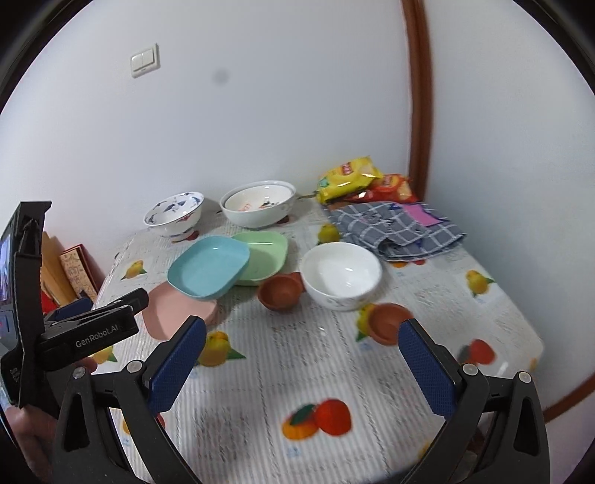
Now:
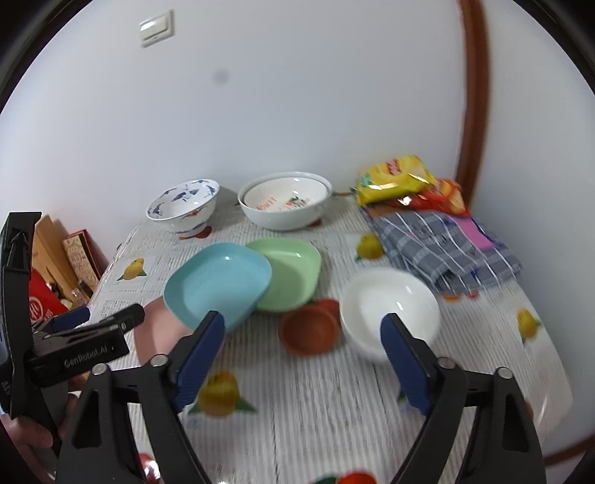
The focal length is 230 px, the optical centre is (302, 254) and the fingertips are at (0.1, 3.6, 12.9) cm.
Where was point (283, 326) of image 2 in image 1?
[260, 293]
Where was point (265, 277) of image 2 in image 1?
[244, 258]
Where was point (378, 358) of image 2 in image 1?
[336, 308]
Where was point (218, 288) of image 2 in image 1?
[209, 271]
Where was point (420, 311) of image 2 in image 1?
[364, 269]
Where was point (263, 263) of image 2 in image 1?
[243, 247]
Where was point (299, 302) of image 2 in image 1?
[272, 275]
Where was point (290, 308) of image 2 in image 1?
[265, 277]
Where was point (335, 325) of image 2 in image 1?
[300, 288]
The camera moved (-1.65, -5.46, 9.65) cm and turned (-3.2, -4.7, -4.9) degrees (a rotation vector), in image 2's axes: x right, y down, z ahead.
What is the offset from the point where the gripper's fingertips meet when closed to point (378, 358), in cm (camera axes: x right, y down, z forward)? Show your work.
In image 1: (336, 308)
Lens distortion: too large to triangulate
Depth ≈ 20.6 cm
Right of the camera ≈ 7.7 cm
Down from the camera ≈ 10.5 cm
From the fingertips = (right, down, depth) - fingertips = (7.7, 10.5, 20.6) - (0.1, 3.6, 12.9) = (7.6, 6.9, 7.7) cm
If I closed now, would that point be between the fingertips? no
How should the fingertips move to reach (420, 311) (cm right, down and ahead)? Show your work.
In image 1: (364, 269)
Lens distortion: too large to triangulate
Depth ≈ 25.2 cm
Right of the camera ≈ 14.6 cm
Down from the camera ≈ 7.2 cm
From the fingertips = (right, down, depth) - fingertips = (14.6, 7.2, 25.2) - (0.1, 3.6, 12.9) = (14.5, 3.6, 12.3) cm
If I closed now, would that point be between the fingertips? no
